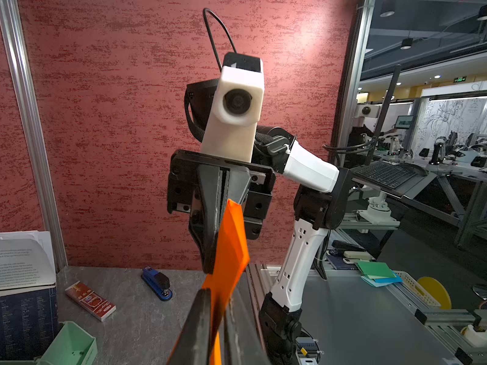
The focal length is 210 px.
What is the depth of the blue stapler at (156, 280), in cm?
74.5
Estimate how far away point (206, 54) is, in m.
0.643
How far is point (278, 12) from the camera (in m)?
0.618
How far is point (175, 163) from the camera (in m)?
0.185
